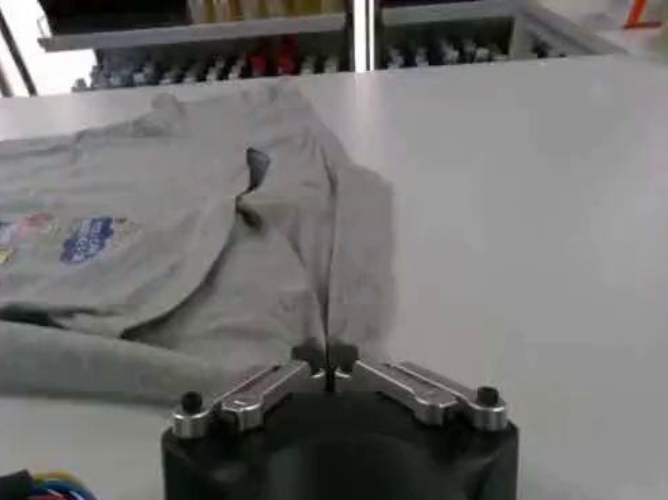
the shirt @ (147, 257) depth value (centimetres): 30.3
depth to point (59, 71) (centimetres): 193.2
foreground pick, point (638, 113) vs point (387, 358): point (387, 358)
